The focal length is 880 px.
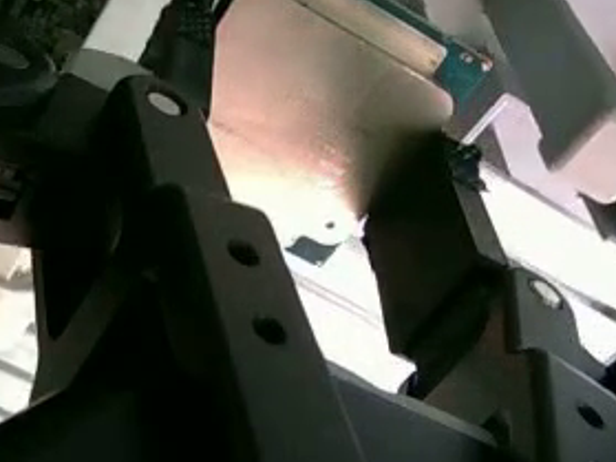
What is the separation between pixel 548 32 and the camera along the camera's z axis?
334 mm

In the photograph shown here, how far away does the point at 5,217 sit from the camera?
0.103 metres

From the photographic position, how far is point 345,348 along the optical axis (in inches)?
20.96

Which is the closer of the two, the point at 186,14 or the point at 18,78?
the point at 18,78

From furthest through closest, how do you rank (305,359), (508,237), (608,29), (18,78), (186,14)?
(508,237)
(608,29)
(186,14)
(18,78)
(305,359)

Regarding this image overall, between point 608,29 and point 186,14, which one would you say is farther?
point 608,29

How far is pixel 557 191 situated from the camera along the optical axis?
46.1 centimetres

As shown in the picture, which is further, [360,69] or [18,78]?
[360,69]

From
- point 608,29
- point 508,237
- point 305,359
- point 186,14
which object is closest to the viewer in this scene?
point 305,359

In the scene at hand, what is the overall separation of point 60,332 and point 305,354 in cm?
3.8

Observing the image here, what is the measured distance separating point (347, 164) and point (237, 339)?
0.082 metres

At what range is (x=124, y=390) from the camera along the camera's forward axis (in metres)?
0.076

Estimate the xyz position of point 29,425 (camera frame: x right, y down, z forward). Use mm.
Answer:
(-22, 15, 69)

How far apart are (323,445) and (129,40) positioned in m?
0.173

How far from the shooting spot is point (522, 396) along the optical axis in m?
0.099

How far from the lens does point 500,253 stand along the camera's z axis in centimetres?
13.2

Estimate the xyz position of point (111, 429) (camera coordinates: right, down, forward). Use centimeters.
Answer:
(-1.6, 1.6, 7.1)

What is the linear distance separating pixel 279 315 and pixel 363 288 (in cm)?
42.6

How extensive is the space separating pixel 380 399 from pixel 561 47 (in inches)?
10.17

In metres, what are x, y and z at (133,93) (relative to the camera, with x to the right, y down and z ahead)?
(-0.022, -0.017, 0.107)

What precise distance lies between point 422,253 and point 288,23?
42 mm

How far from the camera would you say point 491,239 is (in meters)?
0.134

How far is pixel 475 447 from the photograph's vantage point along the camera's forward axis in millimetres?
91
